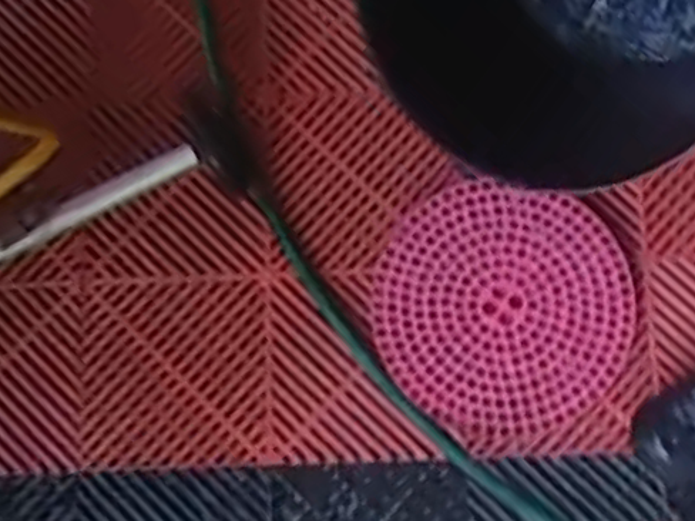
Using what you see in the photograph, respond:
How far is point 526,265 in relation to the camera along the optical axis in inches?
36.66

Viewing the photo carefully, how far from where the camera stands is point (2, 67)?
88.4 centimetres

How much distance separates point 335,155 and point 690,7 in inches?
15.34

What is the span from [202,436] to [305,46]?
1.447 ft

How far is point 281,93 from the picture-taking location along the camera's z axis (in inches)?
40.10

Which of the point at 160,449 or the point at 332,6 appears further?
the point at 332,6

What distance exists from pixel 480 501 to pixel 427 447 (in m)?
0.074

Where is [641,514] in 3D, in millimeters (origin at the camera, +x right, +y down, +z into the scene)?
(293, 253, 918)

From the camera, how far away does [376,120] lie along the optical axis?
1.034 metres

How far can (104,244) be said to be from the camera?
949mm

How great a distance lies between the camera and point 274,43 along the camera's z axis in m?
1.032

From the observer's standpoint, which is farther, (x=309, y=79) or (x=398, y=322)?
(x=309, y=79)

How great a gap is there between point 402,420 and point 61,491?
0.342m

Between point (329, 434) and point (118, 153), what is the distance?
14.22 inches

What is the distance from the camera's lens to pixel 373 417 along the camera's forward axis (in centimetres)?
92.7

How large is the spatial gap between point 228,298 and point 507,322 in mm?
286

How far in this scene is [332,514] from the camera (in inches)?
36.47

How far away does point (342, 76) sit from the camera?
1047 millimetres

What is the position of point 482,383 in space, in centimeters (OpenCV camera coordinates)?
(13.2, 12.0, 90.8)

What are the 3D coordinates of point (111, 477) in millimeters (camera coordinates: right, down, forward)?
(-231, 214, 930)

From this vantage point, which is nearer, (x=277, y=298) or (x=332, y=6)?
(x=277, y=298)
